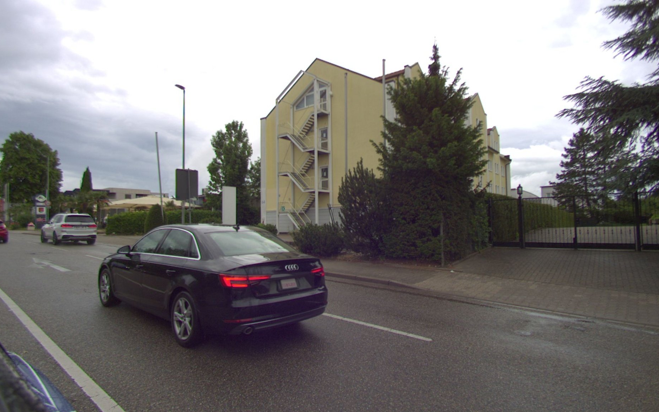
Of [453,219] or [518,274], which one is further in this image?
[453,219]

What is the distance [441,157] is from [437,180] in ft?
2.10

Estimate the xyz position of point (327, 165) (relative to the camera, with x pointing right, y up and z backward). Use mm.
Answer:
(-225, 3278, -29313)

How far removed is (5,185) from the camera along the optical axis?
216ft

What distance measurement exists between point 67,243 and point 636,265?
2453 cm

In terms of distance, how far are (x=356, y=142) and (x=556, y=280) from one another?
20.4 m

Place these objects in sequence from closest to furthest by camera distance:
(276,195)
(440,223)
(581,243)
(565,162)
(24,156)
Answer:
1. (440,223)
2. (581,243)
3. (276,195)
4. (565,162)
5. (24,156)

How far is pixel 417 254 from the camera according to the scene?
34.5 ft

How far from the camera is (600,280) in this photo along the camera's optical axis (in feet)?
27.8

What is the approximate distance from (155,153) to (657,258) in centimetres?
2502

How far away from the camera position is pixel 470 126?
1074 centimetres

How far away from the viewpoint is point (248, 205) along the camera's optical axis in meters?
43.2

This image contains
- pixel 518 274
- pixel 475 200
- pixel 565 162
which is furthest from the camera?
pixel 565 162

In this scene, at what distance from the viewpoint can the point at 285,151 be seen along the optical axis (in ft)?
106

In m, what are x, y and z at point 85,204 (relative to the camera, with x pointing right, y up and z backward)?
(-25.89, 0.15, -37.10)

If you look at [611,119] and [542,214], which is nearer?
[611,119]

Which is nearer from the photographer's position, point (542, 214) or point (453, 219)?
point (453, 219)

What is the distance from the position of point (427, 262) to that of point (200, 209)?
34726 mm

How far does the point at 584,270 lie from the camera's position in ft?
31.2

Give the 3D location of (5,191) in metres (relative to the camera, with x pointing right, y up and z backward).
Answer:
(-55.86, 2.42, -59.95)

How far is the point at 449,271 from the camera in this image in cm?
981

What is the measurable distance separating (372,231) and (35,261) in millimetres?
12050

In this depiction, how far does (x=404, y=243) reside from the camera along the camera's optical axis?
10.8 metres
